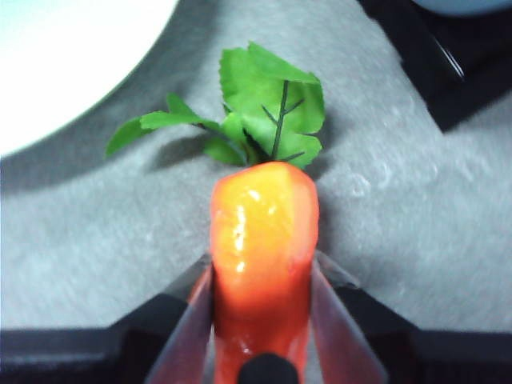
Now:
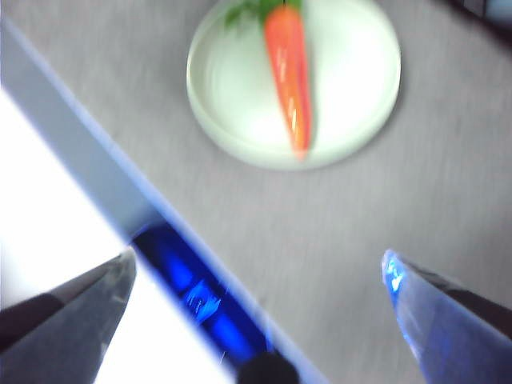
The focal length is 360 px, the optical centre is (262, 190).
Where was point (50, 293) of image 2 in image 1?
on the gripper
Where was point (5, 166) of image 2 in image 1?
out of view
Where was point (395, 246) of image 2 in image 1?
out of view
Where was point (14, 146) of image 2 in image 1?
out of view
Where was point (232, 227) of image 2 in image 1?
out of view
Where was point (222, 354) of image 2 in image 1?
out of view
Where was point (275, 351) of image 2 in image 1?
out of view
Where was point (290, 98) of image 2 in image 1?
out of view
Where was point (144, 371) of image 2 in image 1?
out of view
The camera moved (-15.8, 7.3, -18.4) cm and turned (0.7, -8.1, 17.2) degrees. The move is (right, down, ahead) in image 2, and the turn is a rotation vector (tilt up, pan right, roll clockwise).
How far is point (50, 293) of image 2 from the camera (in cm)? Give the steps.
Same point in image 1: it moves with the camera, so can't triangulate
Depth by eye ≈ 9.5 cm
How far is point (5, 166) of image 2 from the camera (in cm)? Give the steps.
Same point in image 1: out of view, so can't triangulate
Depth by eye ≈ 35.9 cm
